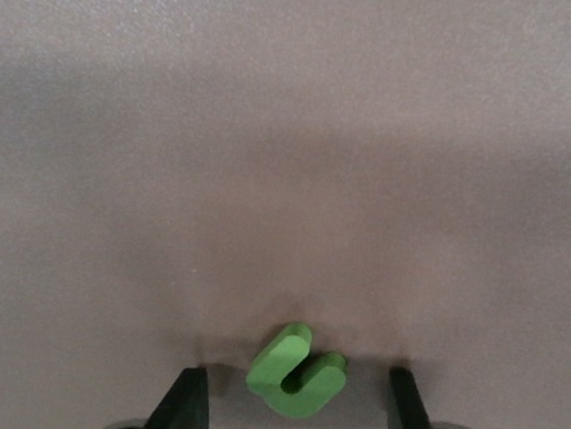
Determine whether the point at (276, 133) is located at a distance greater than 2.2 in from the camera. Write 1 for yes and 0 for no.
1

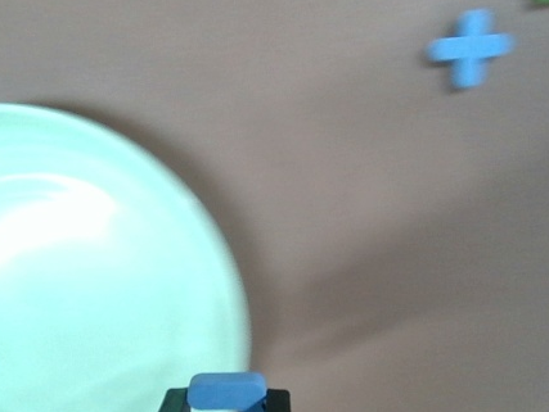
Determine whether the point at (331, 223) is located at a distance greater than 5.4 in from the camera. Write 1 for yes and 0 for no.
1

